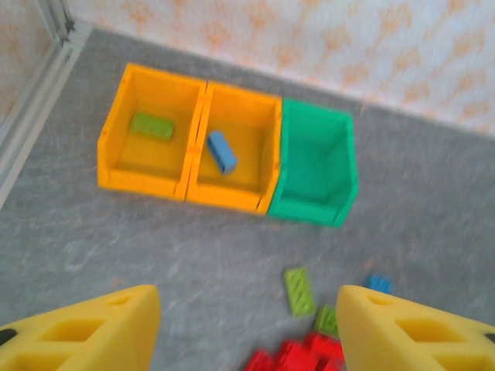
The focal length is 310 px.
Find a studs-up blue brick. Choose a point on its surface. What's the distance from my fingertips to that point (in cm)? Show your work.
Where the fingertips would meet: pixel (247, 298), depth: about 9.4 cm
Studs-up blue brick: pixel (219, 147), depth: about 47.5 cm
Forward = object depth - fingertip depth = 47.5 - 9.4 = 38.1 cm
Right of the fingertips: about -3.9 cm
Down from the fingertips: about -9.5 cm
Straight-line distance = sqrt(forward^2 + right^2 + down^2) = sqrt(38.1^2 + (-3.9)^2 + (-9.5)^2) = 39.5 cm
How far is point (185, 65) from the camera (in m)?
0.568
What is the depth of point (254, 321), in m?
0.419
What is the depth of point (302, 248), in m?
0.476
